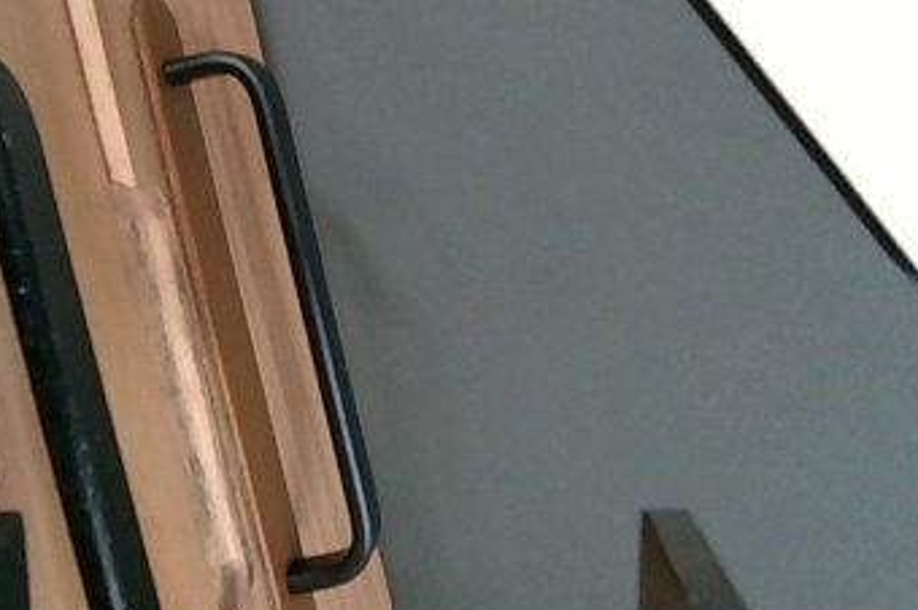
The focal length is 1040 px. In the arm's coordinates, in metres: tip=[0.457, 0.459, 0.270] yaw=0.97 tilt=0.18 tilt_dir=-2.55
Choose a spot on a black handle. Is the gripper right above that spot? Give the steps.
Black handle: pixel (317, 570)
Spot straight below the gripper: (484, 255)
Gap right in the image ≈ -0.042 m
Gap up in the image ≈ -0.081 m
Image right, in the arm's axes = (cos(yaw), sin(yaw)) = (cos(0.97), sin(0.97)) = (0.565, 0.825)
Image up, in the arm's axes = (-sin(yaw), cos(yaw)) = (-0.825, 0.565)
Move = gap right · image right + gap up · image up = -0.042 · (0.565, 0.825) + (-0.081) · (-0.825, 0.565) = (0.043, -0.080) m
Goal = tip + move = (0.457, 0.459) + (0.043, -0.080) = (0.500, 0.379) m
Length of the move = √(0.043² + (-0.080)²) = 0.091 m
Lined up (within 0.02 m)? 0.091 ≥ 0.02, so no
